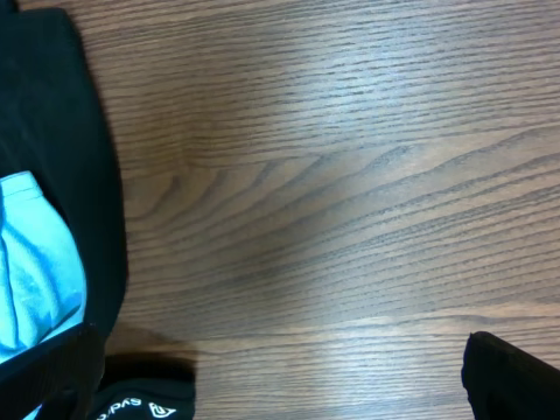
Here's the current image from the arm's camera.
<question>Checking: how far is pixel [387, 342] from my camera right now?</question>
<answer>27 cm</answer>
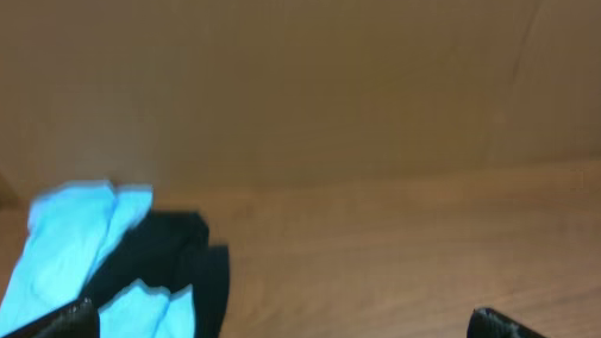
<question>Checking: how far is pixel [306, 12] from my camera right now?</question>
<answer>50 cm</answer>
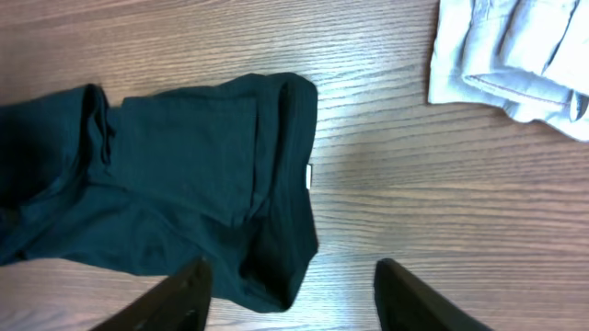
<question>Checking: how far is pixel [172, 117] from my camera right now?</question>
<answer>31 cm</answer>
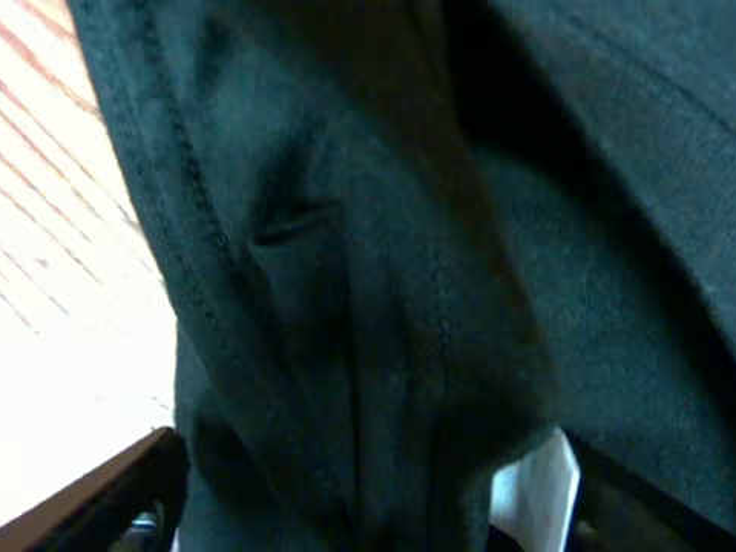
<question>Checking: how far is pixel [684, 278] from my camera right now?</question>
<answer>12 cm</answer>
